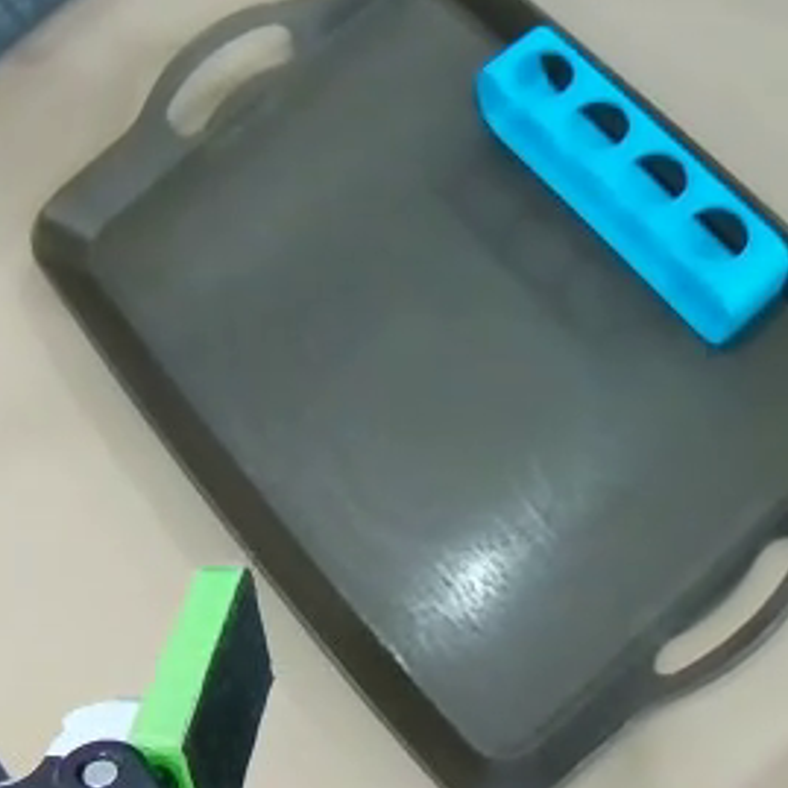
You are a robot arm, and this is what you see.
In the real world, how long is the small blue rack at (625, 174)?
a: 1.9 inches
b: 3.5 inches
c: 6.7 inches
c
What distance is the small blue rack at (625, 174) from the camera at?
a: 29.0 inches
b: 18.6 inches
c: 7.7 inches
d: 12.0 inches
b
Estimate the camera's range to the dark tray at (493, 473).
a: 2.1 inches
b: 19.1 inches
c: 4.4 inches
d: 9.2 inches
b
